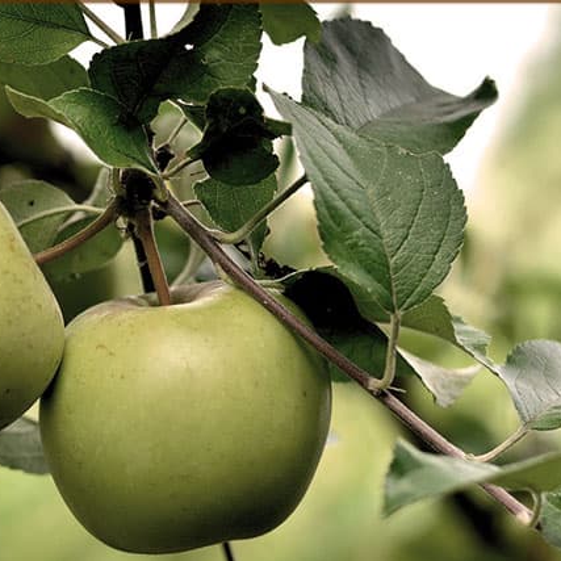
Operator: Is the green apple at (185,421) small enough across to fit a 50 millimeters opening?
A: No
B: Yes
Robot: A
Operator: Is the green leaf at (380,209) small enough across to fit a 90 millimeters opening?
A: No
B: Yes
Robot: B
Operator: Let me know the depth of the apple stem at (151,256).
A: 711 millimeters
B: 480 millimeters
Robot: B
